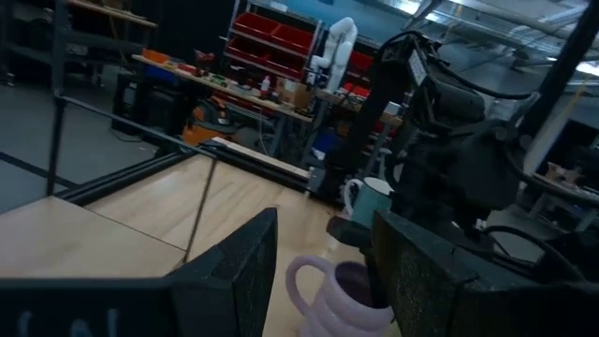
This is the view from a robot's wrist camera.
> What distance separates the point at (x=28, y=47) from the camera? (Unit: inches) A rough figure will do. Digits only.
120
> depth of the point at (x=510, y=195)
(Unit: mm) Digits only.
265
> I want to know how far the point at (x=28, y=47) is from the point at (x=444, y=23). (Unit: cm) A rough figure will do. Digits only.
491
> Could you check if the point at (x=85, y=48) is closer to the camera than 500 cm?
Yes.
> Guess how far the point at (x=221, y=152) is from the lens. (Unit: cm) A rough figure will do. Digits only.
84
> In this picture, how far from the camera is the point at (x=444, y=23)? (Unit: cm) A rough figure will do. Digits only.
414
